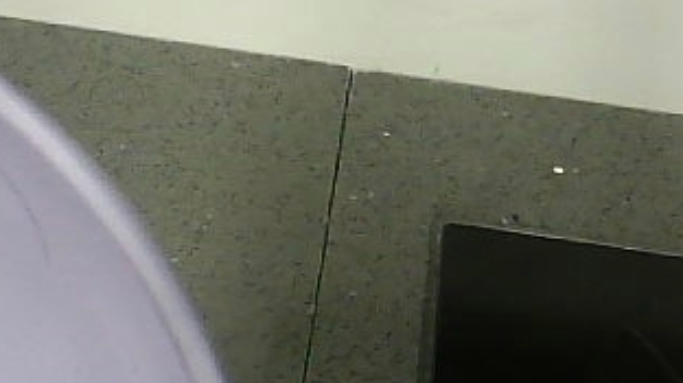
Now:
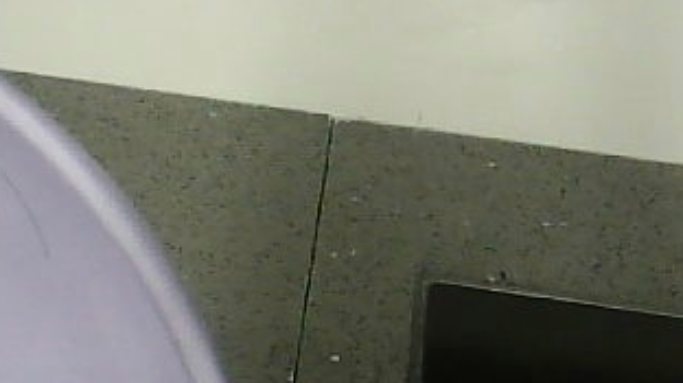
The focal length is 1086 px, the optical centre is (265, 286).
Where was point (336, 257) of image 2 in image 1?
[354, 199]
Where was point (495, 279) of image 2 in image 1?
[509, 220]
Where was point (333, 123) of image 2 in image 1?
[352, 74]
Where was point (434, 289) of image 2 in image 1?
[449, 230]
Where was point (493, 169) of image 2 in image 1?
[507, 119]
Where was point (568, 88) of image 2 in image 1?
[580, 39]
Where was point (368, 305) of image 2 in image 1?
[386, 244]
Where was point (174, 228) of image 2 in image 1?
[198, 171]
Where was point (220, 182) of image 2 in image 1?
[242, 128]
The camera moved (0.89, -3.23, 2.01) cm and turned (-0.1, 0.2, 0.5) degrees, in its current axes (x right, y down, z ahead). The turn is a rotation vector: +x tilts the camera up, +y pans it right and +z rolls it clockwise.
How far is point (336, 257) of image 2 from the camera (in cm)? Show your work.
Match in image 1: (354, 199)
Lens distortion: small
With the camera's turn undone = (354, 199) rotated by (0.1, -0.2, -0.5) degrees = (349, 196)
Parallax in y = 196 - 257 = -61 px
Pixels from centre = 196 - 286 = -90 px
Depth = (focal length · move down - pixels from centre · move ahead) / parallax = (1086 · (-3.23) - (-90) · 2.01) / (-61) = (-3507.78 - (-180.9)) / (-61) = -3326.88 / (-61) = 54.5 cm
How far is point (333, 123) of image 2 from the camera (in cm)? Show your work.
Match in image 1: (352, 74)
Lens distortion: small
With the camera's turn undone = (352, 74) rotated by (0.1, -0.2, -0.5) degrees = (346, 71)
Parallax in y = 71 - 123 = -52 px
Pixels from centre = 71 - 286 = -215 px
Depth = (focal length · move down - pixels from centre · move ahead) / parallax = (1086 · (-3.23) - (-215) · 2.01) / (-52) = (-3507.78 - (-432.15)) / (-52) = -3075.63 / (-52) = 59.1 cm
